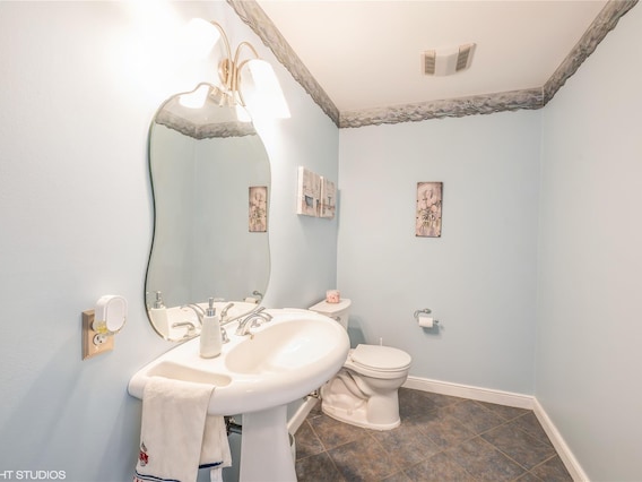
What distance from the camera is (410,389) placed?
7.68ft

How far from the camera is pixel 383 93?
2.19 m

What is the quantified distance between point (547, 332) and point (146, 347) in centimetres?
227

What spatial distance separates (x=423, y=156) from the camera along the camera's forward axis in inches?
90.9

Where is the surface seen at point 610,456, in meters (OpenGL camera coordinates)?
(1.26, -0.93, -1.18)

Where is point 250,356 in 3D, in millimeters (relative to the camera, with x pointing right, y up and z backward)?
(-274, -460, -1167)

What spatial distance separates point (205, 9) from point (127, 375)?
1316 millimetres

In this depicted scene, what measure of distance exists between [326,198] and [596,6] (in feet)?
5.66

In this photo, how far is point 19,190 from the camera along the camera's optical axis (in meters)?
0.66

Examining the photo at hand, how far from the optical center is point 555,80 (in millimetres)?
1809

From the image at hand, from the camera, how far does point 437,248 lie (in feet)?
7.46

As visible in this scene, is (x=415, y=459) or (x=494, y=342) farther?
(x=494, y=342)

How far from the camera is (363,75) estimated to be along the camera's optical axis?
1971 millimetres

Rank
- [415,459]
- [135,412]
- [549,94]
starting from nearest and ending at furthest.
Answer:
[135,412] < [415,459] < [549,94]

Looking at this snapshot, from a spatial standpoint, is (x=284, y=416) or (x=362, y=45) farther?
(x=362, y=45)

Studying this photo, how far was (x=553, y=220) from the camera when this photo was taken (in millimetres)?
1795

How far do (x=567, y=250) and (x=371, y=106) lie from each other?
5.76 feet

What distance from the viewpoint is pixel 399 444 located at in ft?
5.69

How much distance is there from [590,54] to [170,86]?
2.02 metres

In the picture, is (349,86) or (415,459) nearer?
(415,459)

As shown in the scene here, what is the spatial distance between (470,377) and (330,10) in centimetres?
260

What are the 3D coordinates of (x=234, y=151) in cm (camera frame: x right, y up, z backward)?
(-37, 40, -130)

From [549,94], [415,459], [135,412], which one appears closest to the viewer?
[135,412]
